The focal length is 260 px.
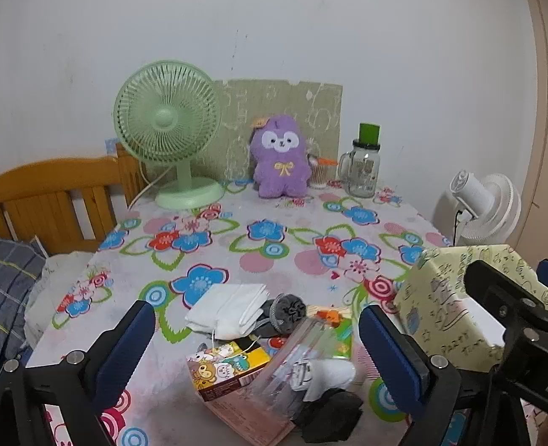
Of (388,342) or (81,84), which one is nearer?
(388,342)

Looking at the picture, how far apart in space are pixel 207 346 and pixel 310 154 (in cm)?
59.0

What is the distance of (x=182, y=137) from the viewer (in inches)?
17.76

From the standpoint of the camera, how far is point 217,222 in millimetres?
506

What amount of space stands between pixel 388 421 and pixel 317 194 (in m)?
0.537

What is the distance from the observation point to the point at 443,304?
0.664 ft

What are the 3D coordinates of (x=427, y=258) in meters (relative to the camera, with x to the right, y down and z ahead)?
(0.166, 0.037, 0.243)

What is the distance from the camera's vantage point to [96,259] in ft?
1.228

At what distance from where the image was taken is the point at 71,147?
596 millimetres

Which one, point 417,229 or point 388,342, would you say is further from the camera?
point 417,229

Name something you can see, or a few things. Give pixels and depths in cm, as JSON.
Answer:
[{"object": "green desk fan", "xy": [168, 138], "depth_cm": 44.2}, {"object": "black sock", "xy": [331, 415], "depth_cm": 15.4}, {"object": "grey rolled sock", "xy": [287, 308], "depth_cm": 25.5}, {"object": "cartoon-printed box", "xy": [225, 363], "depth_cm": 20.7}, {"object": "purple plush toy", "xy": [280, 163], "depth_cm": 59.4}, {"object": "white rolled sock", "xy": [322, 372], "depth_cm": 17.3}]

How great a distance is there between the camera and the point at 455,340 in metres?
0.174

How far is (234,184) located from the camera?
691 mm

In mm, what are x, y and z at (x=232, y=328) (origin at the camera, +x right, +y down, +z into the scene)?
(-39, 102, 236)

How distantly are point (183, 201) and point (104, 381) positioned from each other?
20.96 inches

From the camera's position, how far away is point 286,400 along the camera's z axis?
0.172 m

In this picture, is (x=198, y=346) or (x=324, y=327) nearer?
(x=324, y=327)

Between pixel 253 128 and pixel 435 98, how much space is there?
23.97 inches
